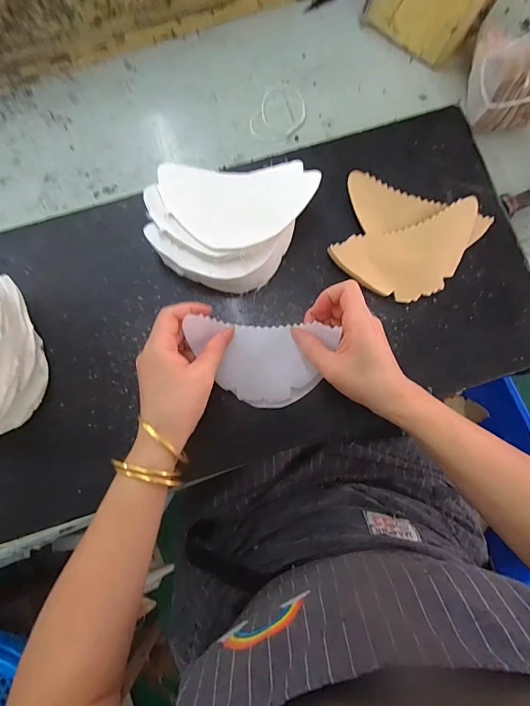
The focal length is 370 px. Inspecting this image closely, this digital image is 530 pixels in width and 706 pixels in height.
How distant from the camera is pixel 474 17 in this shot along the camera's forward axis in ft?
1.289

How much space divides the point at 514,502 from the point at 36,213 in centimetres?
54.3

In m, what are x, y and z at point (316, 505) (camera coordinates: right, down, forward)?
(0.058, 0.172, 0.423)

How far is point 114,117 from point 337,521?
1.732 ft

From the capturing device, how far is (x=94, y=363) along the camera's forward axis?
36.5 centimetres

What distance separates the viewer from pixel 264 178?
1.168 feet

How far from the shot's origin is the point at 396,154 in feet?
1.328

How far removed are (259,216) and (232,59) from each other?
0.816 feet

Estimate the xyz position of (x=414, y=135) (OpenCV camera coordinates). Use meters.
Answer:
(0.166, -0.241, 0.415)

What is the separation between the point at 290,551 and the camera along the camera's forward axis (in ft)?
1.242

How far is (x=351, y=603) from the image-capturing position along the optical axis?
0.225 meters

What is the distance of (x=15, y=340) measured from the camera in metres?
0.326

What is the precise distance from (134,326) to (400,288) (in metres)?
0.269

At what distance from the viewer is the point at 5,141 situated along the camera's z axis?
0.431 metres

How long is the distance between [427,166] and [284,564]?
0.437 meters

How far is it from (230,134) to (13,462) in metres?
0.418

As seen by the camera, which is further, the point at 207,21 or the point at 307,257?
the point at 207,21

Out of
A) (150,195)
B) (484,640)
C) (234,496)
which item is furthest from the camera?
(234,496)

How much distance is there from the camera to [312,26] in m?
0.464

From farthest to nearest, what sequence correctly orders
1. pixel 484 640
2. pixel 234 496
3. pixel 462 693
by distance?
pixel 234 496 → pixel 484 640 → pixel 462 693

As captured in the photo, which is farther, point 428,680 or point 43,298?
point 43,298

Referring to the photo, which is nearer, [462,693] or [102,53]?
[462,693]

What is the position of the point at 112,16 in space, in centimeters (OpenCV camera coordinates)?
(-17.5, -38.7, 42.9)
